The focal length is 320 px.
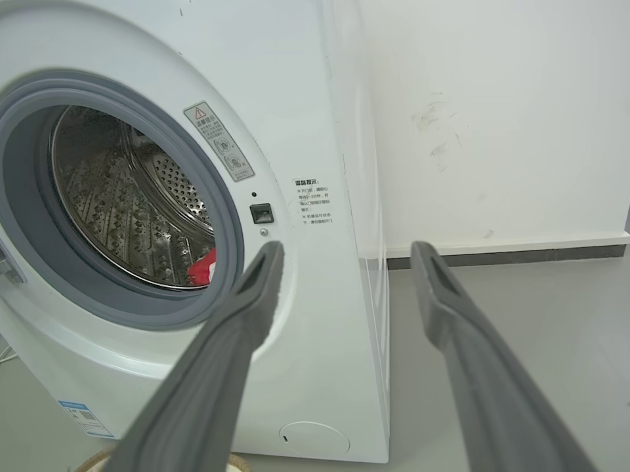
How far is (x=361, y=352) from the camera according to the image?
0.41 meters

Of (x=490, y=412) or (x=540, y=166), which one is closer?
(x=490, y=412)

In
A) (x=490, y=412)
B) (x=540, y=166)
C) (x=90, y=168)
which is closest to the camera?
(x=490, y=412)

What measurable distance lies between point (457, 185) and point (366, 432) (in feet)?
2.14

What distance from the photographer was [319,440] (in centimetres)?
52.7

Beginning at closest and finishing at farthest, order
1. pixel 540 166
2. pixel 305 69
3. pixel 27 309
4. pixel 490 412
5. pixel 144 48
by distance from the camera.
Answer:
pixel 490 412 < pixel 305 69 < pixel 144 48 < pixel 27 309 < pixel 540 166

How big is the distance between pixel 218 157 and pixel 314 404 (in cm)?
37.1

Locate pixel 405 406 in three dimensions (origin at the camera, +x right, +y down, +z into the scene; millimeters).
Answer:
(180, 341, 638)

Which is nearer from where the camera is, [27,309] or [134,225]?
[27,309]

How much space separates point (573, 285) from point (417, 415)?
57.1 cm

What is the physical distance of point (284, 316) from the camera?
0.40 m

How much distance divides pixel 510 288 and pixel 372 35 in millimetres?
742

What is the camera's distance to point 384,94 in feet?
2.60

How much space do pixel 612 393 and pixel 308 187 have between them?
70.1 centimetres

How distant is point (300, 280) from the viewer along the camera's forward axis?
369mm

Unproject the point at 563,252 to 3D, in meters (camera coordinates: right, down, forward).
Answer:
(0.718, 0.048, 0.877)

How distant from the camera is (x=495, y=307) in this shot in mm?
810

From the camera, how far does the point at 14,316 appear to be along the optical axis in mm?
522

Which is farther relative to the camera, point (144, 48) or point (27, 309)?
point (27, 309)

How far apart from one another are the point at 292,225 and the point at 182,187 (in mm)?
577

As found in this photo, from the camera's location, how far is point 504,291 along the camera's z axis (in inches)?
33.45

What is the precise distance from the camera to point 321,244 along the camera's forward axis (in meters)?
0.34

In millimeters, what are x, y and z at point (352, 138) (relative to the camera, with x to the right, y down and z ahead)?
(40, -106, 350)
